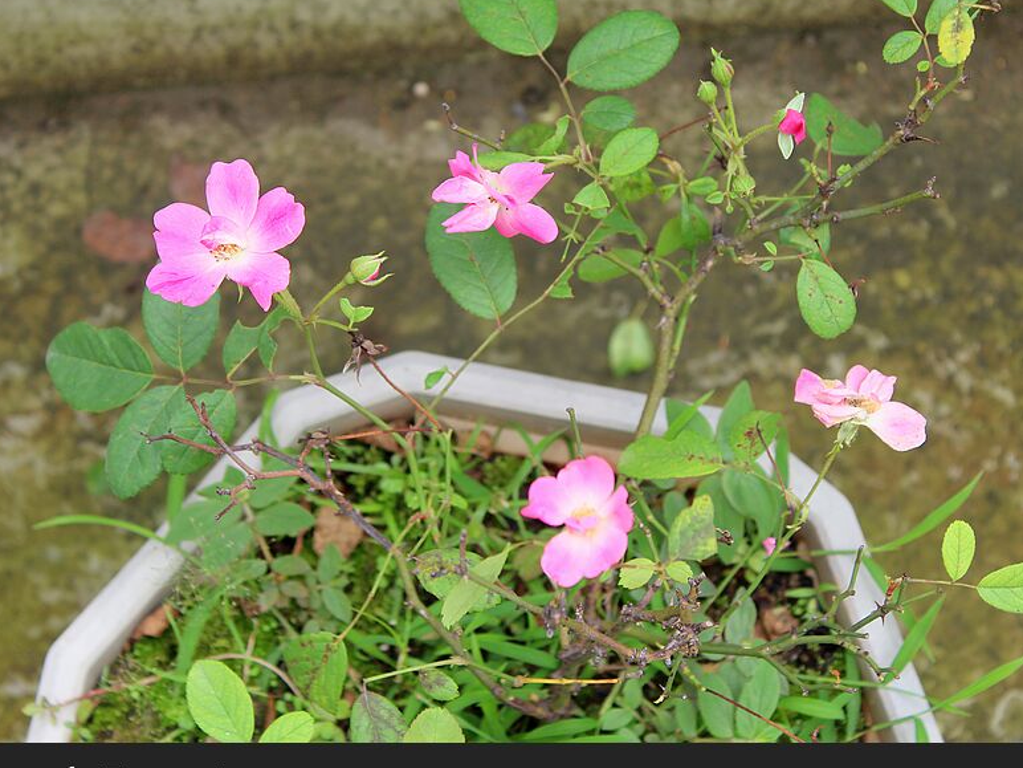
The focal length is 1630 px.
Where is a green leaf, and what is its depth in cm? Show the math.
Location: (623, 51)
Edges: (569, 76), (676, 27)
Apparent size = sqrt((676 - 569)**2 + (76 - 27)**2) = 118 px
Actual size ~ 4.1 cm
Distance from the camera = focal length * actual size / apparent size = 1630 * 4.1 / 118 = 56.6 cm
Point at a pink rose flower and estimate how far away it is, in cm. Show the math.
Location: (225, 239)
Edges: (147, 285), (294, 199)
Apparent size = sqrt((294 - 147)**2 + (285 - 199)**2) = 170 px
Actual size ~ 5.4 cm
Distance from the camera = focal length * actual size / apparent size = 1630 * 5.4 / 170 = 51.8 cm
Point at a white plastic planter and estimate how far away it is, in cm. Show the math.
Location: (457, 405)
Edges: (53, 643), (842, 498)
Apparent size = sqrt((842 - 53)**2 + (643 - 498)**2) = 802 px
Actual size ~ 32.7 cm
Distance from the camera = focal length * actual size / apparent size = 1630 * 32.7 / 802 = 66.5 cm
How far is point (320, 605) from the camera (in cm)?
68.6
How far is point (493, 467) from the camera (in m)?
0.72
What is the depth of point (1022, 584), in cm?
52.4
